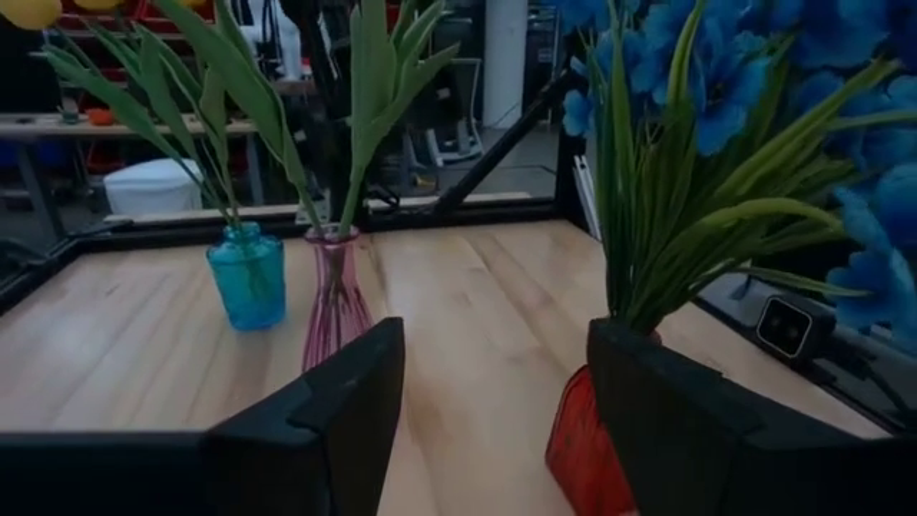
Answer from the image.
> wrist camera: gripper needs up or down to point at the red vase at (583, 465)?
down
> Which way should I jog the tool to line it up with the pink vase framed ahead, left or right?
left
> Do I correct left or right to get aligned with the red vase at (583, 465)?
right
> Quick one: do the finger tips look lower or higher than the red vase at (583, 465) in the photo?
higher
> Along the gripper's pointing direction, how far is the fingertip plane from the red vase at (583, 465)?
4.6 in
